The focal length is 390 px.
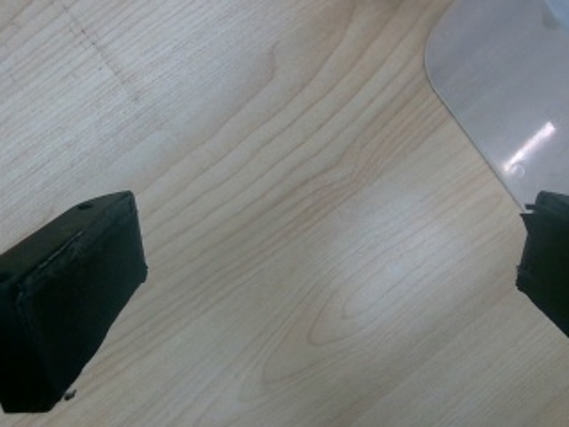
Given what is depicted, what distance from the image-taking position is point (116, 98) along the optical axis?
0.192 metres

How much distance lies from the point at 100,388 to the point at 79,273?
0.152 m

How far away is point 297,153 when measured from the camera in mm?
195

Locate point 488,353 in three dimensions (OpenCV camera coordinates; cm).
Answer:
(10.8, 7.4, 19.8)

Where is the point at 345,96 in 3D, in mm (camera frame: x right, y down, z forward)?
(31, -59, 195)

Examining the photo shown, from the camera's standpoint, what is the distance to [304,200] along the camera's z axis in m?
0.195

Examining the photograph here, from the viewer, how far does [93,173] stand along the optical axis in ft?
0.629

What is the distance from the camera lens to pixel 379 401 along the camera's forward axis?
197mm

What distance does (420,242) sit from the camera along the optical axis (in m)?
0.197

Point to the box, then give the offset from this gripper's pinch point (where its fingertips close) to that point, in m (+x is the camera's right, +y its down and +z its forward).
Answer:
(530, 107), offset (0.116, -0.059, 0.087)

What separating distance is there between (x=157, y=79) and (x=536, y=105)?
0.197 m

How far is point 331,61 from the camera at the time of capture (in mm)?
195

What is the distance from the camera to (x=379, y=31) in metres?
0.195

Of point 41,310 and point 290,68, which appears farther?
point 290,68

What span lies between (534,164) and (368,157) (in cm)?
9.0

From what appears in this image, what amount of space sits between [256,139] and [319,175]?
0.118 feet

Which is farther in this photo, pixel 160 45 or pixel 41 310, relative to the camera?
pixel 160 45
